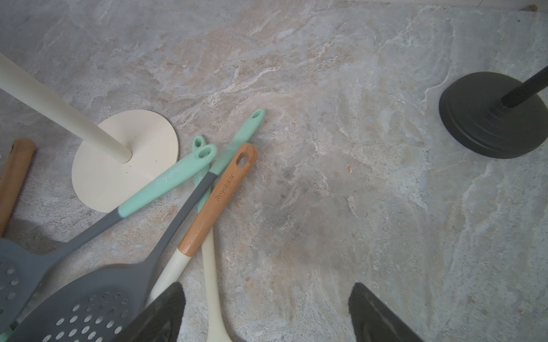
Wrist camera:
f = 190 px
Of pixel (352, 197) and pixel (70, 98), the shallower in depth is pixel (352, 197).
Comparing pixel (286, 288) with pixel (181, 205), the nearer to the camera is pixel (286, 288).
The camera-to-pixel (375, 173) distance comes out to 24.0 cm.
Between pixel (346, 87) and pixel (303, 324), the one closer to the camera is pixel (303, 324).
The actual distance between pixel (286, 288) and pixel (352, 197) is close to 12.3 cm.
